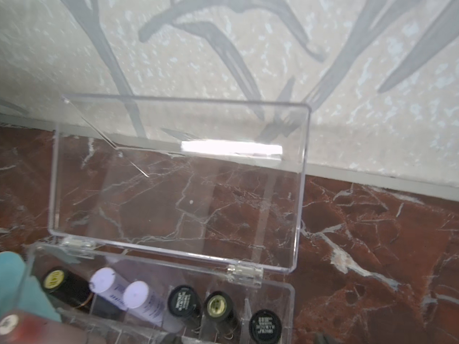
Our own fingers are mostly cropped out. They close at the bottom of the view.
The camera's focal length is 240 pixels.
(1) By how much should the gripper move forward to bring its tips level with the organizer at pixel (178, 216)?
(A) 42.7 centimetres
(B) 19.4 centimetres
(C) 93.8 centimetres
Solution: B
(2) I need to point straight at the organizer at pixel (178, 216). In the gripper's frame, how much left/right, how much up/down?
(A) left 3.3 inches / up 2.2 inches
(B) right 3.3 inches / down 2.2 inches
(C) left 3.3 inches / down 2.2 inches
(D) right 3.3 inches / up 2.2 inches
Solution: C
